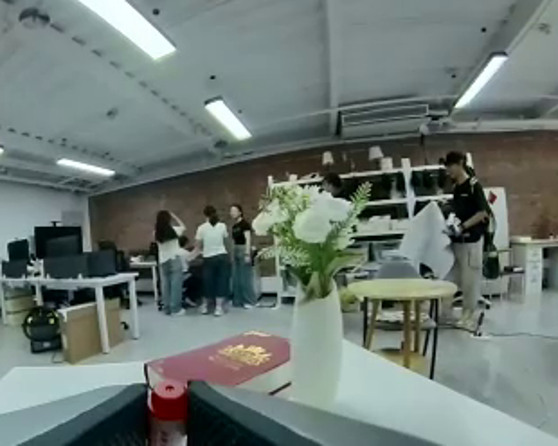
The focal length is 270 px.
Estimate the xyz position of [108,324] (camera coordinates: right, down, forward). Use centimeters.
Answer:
(-160.4, 101.5, 217.5)

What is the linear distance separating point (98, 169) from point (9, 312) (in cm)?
283.5

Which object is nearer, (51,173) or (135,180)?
(51,173)

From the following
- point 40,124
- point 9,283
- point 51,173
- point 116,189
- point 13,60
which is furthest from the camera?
point 116,189

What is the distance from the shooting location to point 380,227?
4.125 meters

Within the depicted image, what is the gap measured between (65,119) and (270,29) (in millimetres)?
2711

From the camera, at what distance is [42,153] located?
297.4cm

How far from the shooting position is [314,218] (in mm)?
325

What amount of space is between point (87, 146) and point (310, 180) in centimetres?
362.2

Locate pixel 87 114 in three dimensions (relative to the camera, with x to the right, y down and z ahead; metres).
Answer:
(-2.308, -1.504, 2.786)

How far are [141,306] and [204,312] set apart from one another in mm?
1250

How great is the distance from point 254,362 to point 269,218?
0.250 m

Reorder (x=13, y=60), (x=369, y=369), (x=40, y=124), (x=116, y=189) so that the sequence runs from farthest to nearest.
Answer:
(x=116, y=189), (x=40, y=124), (x=13, y=60), (x=369, y=369)

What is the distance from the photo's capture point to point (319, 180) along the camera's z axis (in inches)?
168.20

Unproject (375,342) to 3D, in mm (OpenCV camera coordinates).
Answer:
(711, 801, 1901)

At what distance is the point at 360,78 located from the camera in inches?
135.44

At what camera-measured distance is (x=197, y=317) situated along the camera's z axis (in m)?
3.482

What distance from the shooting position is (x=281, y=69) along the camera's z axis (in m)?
3.037

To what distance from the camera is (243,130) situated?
3.626m

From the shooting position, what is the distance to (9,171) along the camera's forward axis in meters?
3.151

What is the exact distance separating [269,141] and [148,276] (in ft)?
11.457

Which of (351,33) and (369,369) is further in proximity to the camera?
(351,33)

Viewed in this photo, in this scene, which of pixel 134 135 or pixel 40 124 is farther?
pixel 134 135
